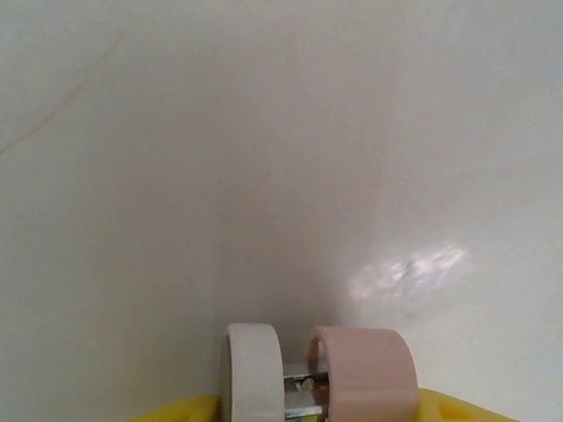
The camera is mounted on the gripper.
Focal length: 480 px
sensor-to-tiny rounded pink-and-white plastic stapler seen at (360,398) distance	7.3 cm
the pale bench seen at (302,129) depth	9.1 cm
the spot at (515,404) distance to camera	12.2 cm
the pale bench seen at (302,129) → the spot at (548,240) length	6.7 cm
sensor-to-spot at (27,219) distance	8.4 cm
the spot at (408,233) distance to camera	10.2 cm
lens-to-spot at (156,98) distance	8.4 cm
